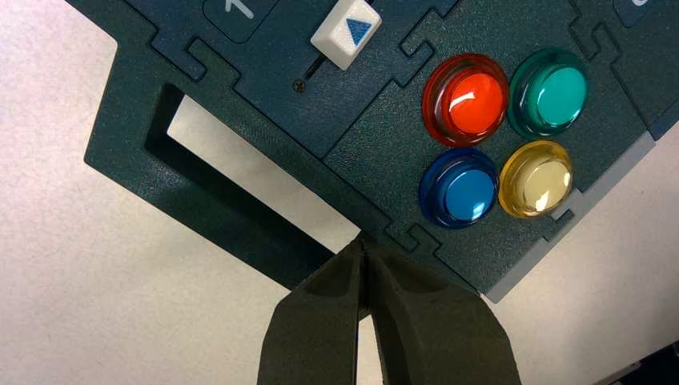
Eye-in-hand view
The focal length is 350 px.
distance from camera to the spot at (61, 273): 19.9 cm
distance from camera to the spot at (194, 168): 11.9 cm
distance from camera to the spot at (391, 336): 10.7 cm
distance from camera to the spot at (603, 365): 34.1 cm
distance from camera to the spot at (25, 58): 16.1 cm
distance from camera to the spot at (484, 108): 11.3 cm
